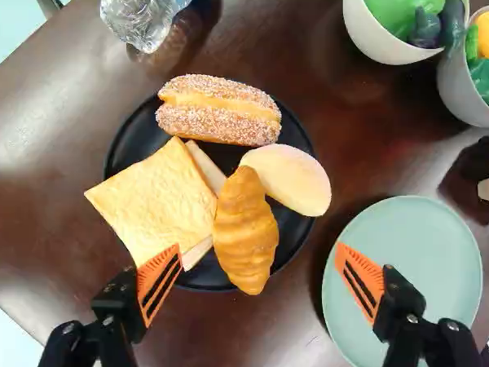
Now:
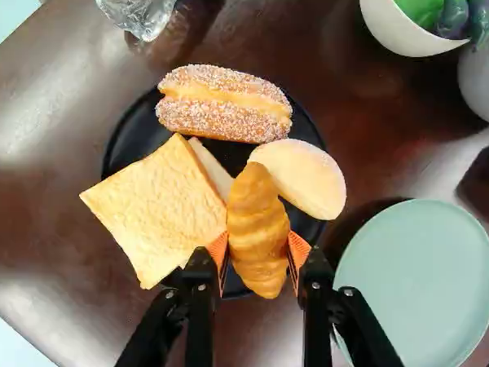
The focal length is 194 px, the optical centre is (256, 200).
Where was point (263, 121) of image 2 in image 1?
[254, 125]
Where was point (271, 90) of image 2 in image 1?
[261, 97]
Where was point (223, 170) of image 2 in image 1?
[218, 170]
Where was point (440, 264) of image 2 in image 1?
[426, 258]
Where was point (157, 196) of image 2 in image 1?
[157, 195]
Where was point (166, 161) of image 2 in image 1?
[165, 162]
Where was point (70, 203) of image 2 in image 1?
[73, 202]
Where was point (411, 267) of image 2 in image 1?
[398, 261]
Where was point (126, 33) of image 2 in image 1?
[128, 45]
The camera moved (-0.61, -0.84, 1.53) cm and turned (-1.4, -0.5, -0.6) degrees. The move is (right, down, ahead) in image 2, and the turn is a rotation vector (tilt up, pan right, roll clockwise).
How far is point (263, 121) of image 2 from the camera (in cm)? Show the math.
Same point in image 1: (254, 125)
Lens distortion: small
Without the rotation = (254, 125) rotated by (1.4, 0.5, 0.6) degrees = (256, 119)
Disparity in x = 256 − 263 = -7 px, too small to triangulate
Depth by eye ≈ 18.7 cm
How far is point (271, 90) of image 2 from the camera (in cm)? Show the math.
Same point in image 1: (261, 97)
Lens distortion: small
Without the rotation = (261, 97) rotated by (1.4, 0.5, 0.6) degrees = (264, 91)
Disparity in x = 264 − 271 = -7 px, too small to triangulate
Depth by eye ≈ 18.7 cm
